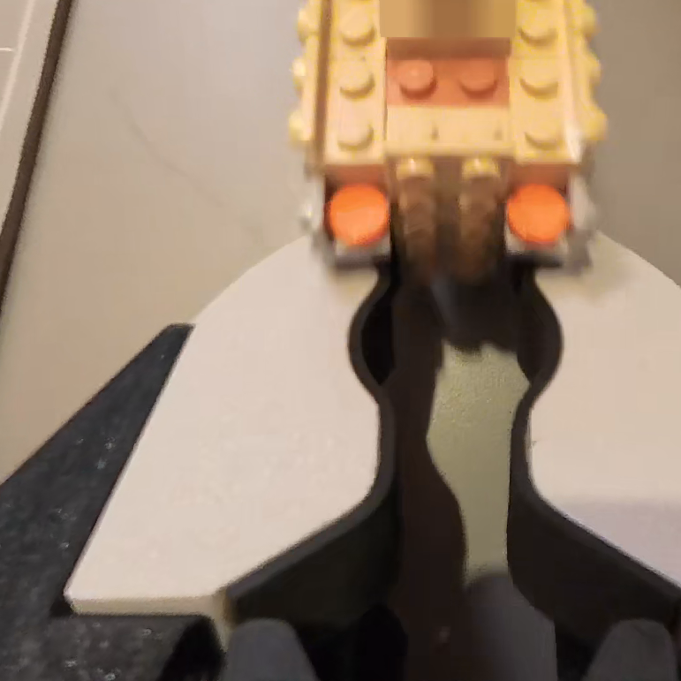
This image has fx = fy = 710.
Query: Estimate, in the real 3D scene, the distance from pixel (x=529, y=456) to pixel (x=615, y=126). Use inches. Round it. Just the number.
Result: 4
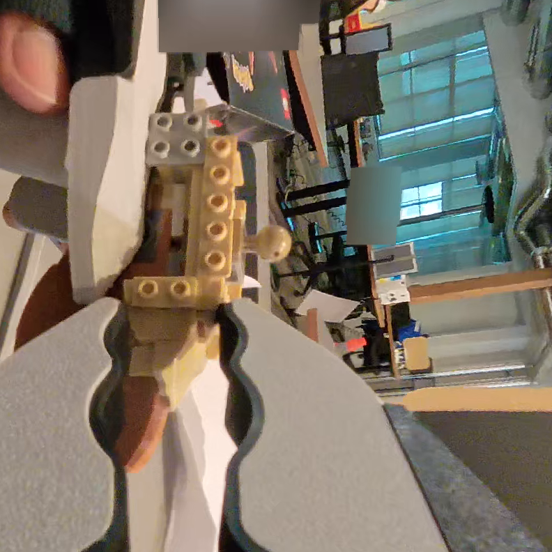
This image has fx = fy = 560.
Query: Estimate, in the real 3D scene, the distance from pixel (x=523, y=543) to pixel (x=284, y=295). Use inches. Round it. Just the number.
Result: 194
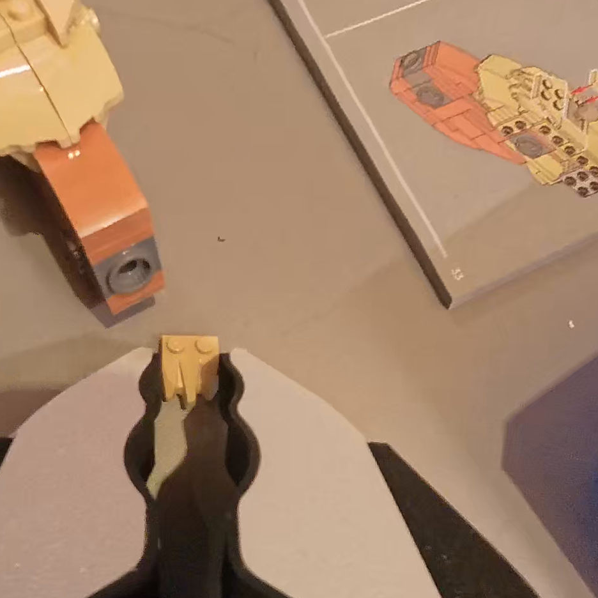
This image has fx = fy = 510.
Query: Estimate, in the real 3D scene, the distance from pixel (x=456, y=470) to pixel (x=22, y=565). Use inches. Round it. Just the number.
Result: 5
